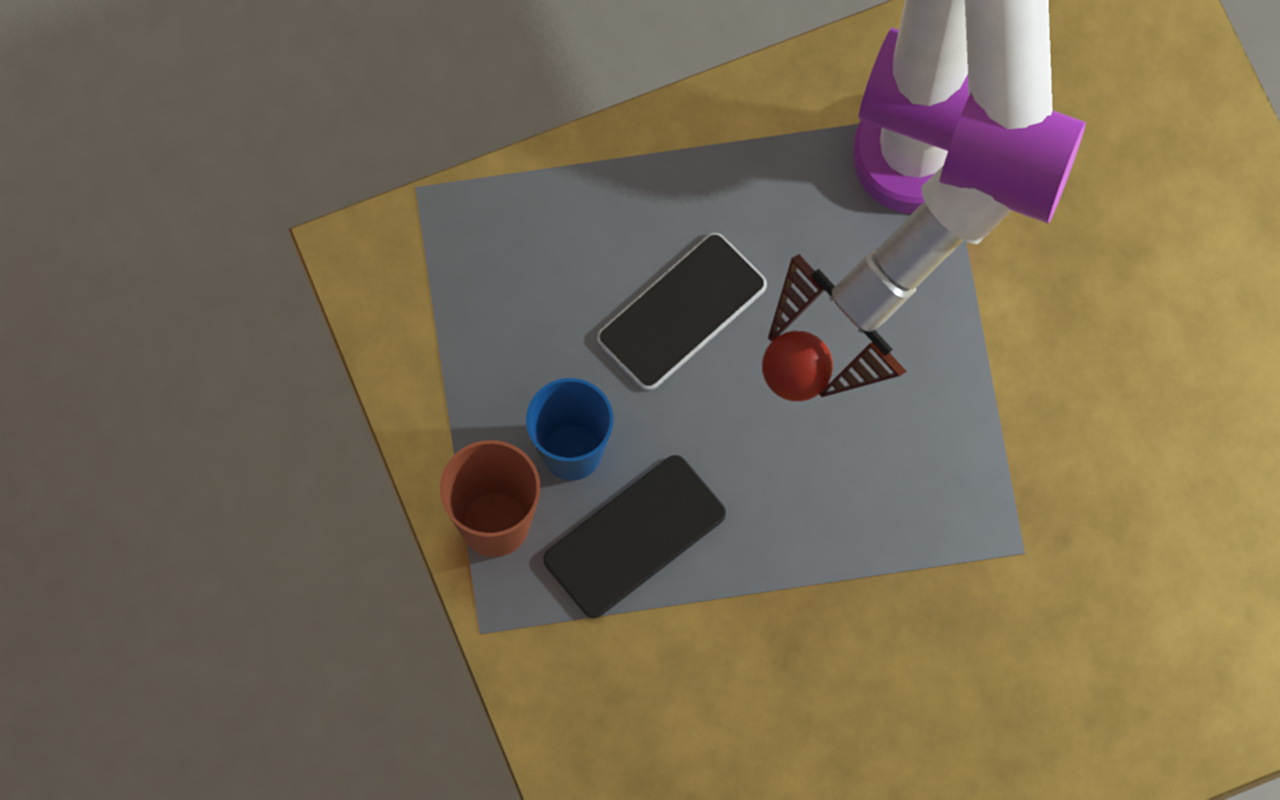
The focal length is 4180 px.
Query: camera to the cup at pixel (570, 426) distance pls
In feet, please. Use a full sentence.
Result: The cup at pixel (570, 426) appears at a camera distance of 11.9 ft.
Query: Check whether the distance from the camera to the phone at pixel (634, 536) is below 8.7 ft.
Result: nope
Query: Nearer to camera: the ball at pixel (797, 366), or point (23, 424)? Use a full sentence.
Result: Comparing the ball at pixel (797, 366) with point (23, 424), the nearer to the camera is the ball at pixel (797, 366).
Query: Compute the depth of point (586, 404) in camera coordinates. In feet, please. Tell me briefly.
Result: Point (586, 404) has a depth from the camera of 11.7 ft.
